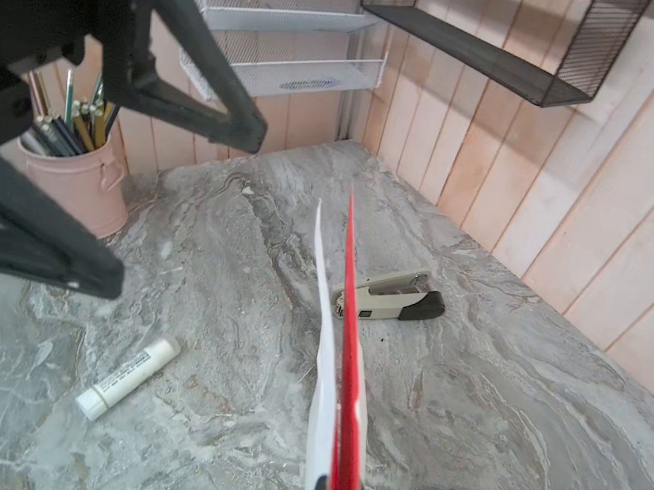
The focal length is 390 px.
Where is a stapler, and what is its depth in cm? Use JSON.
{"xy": [394, 297], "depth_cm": 49.8}
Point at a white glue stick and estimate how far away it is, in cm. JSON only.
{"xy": [114, 387], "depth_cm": 36.2}
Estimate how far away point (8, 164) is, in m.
0.08
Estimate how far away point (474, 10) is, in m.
0.59
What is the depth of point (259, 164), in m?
0.71
